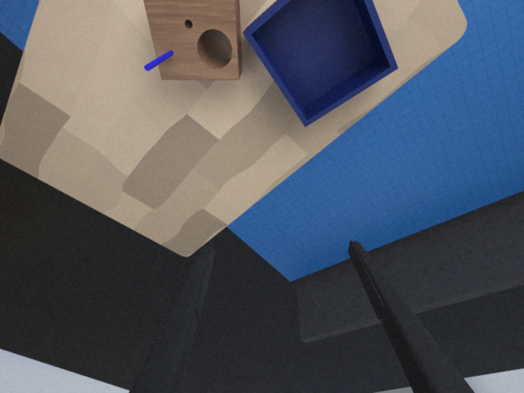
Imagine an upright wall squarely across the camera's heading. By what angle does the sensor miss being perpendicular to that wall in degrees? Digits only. 39
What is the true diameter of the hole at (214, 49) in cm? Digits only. 3.6
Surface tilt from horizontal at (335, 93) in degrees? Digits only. 90
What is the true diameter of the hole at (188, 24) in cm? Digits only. 0.8
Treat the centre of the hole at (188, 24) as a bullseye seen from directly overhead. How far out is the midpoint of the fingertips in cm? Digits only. 11.5
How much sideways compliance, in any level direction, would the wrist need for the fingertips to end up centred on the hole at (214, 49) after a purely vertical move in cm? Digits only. 8.3
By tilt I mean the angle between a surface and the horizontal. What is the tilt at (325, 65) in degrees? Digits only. 0
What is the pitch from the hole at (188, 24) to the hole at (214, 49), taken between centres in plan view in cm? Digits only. 3.2
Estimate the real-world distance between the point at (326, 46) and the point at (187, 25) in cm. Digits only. 15.3
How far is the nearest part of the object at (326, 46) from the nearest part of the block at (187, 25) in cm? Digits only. 0.6
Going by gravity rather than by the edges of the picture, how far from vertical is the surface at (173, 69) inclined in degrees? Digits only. 90
